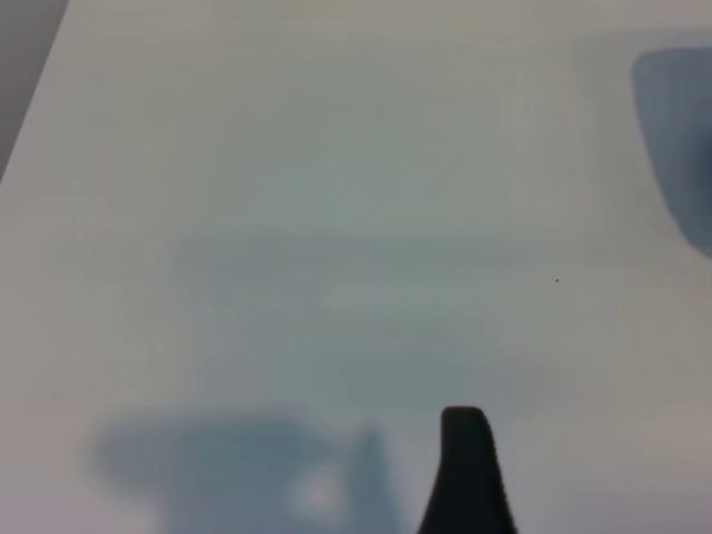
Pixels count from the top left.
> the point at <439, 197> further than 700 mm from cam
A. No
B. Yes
A
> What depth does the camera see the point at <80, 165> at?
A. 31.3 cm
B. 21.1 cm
A
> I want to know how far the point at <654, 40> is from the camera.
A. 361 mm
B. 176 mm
A
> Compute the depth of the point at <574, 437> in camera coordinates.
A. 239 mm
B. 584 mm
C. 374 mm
A
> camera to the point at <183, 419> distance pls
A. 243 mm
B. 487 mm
A
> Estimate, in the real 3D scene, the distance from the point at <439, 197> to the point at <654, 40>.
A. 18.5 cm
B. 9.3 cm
A
